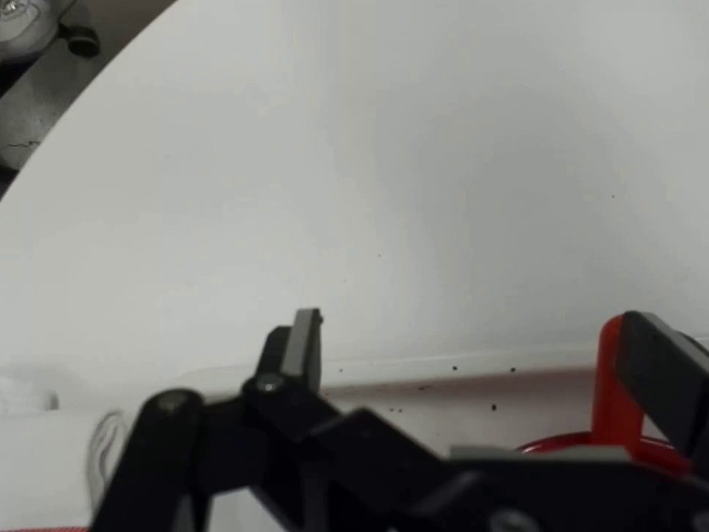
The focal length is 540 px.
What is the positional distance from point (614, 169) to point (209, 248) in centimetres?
21.7

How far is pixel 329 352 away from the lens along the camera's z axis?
11.00 inches

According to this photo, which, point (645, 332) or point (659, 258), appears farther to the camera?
point (659, 258)

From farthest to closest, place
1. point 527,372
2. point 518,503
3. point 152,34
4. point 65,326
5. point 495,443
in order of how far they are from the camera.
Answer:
point 152,34
point 65,326
point 495,443
point 527,372
point 518,503

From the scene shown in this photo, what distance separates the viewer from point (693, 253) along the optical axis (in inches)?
10.36

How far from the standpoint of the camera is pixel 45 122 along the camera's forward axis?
1148 millimetres

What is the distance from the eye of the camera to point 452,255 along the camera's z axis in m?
0.279

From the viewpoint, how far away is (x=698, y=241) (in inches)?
10.38

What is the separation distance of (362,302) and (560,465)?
189 millimetres

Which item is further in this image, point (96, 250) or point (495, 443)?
point (96, 250)

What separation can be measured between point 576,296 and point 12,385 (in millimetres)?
286

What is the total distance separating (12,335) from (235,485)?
0.823 feet

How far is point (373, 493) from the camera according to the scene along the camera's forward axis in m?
0.083

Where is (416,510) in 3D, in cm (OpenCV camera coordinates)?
(0.9, 3.5, 7.7)

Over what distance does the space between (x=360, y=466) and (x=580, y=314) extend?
210 mm

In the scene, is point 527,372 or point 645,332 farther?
point 527,372

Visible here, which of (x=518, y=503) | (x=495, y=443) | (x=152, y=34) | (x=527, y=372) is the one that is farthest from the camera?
(x=152, y=34)

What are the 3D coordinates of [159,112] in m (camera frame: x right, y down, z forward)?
(-0.113, -0.089, 0.317)

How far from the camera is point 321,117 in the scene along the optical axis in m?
0.303

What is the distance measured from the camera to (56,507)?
0.751 ft

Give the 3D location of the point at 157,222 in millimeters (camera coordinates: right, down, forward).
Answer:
(-110, -25, 305)

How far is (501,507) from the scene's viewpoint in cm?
7.6
